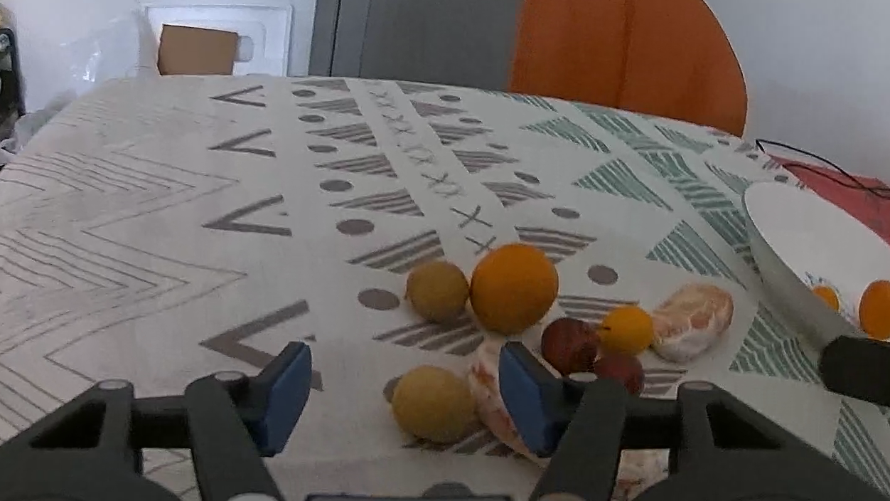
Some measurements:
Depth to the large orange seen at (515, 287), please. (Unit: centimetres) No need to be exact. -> 21 centimetres
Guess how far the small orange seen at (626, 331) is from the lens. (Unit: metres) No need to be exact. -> 0.21 metres
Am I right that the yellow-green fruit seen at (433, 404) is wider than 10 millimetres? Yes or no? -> yes
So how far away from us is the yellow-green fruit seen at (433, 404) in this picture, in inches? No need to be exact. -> 6 inches
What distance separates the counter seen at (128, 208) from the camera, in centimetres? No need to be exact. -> 25 centimetres
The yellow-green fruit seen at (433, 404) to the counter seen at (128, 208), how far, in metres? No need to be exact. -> 0.19 metres
